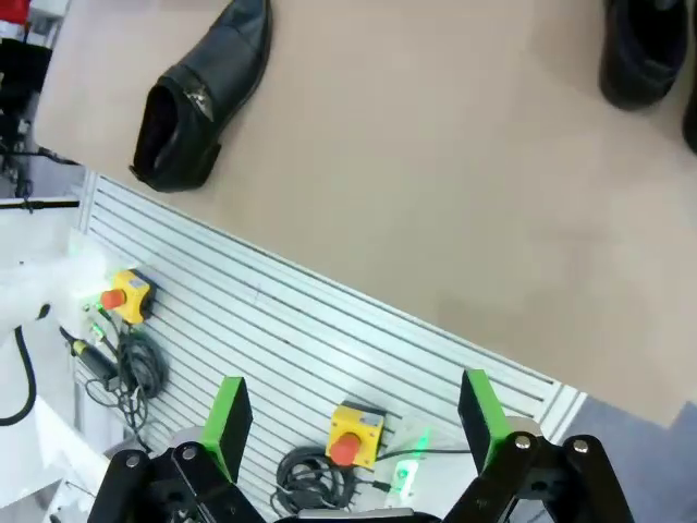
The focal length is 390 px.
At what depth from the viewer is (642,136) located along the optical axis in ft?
1.014

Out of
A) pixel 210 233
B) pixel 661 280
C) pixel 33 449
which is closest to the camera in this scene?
pixel 661 280

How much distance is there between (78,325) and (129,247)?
200mm

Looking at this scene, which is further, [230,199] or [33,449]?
[33,449]

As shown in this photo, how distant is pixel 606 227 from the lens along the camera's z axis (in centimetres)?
33.8

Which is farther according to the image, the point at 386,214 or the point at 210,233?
the point at 210,233

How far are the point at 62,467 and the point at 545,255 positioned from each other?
3.811 ft

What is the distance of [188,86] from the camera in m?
0.373

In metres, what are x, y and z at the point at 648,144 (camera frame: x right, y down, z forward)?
(0.309, -0.129, 0.308)

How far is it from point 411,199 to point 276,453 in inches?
21.02

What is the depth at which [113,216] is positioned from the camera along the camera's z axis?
72.8cm

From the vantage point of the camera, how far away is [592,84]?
0.318m

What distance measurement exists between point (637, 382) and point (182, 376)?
75.9 centimetres

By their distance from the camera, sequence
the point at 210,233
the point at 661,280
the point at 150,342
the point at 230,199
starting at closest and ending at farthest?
1. the point at 661,280
2. the point at 230,199
3. the point at 210,233
4. the point at 150,342

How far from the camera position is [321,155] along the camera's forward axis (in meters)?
0.422

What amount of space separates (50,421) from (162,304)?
0.572m

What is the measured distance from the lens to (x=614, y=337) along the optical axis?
34.7 centimetres

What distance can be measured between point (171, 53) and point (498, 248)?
0.506 meters

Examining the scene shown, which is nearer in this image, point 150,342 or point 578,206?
point 578,206

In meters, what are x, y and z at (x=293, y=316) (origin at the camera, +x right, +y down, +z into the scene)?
(-0.087, 0.073, 0.617)

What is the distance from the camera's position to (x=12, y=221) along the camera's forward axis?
0.757 metres

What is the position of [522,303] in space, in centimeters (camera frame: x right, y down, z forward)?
(17.7, 3.4, 37.7)

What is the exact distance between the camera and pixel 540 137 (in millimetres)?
347
